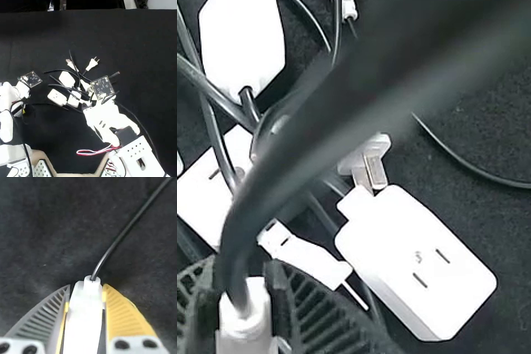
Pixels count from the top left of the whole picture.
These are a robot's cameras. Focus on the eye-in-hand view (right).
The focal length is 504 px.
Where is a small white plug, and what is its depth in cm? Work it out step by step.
Location: (245, 342)
Edges: (216, 330), (272, 330)
Apparent size = 272 − 216 = 56 px
Physical size ≈ 1.3 cm
Distance from the camera = focal length × physical size / apparent size = 504 × 1.3 / 56 = 11.7 cm
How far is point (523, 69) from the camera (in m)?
0.204
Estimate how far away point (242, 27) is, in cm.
18.7
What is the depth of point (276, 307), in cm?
12.2
